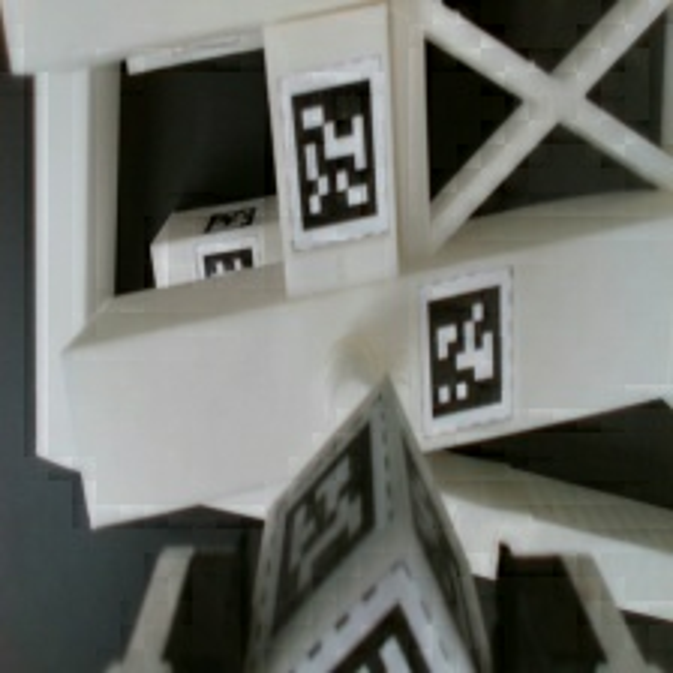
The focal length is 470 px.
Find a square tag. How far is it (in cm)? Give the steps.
Pixel: (467, 319)
Edge pixels: (422, 353), (509, 353)
Span in the image = 509 - 422 = 87 px
Real span ≈ 2.3 cm
Distance from the camera = focal length * real span / span in the image = 470 * 2.3 / 87 = 12.4 cm
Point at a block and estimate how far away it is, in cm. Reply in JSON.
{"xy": [202, 244], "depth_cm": 18.4}
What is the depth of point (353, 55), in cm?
11.5
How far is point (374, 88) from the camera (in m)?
0.117
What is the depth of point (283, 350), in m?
0.125
